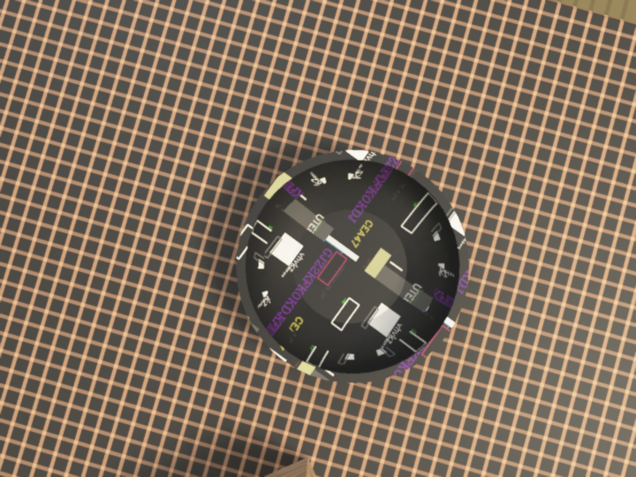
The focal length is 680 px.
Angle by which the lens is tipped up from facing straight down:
3 deg
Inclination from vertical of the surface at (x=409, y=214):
47 deg
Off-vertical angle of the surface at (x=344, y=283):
90 deg
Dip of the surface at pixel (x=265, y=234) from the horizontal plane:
53 deg
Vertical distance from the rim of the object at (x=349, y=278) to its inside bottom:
2.9cm
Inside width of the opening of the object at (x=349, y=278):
10.5cm
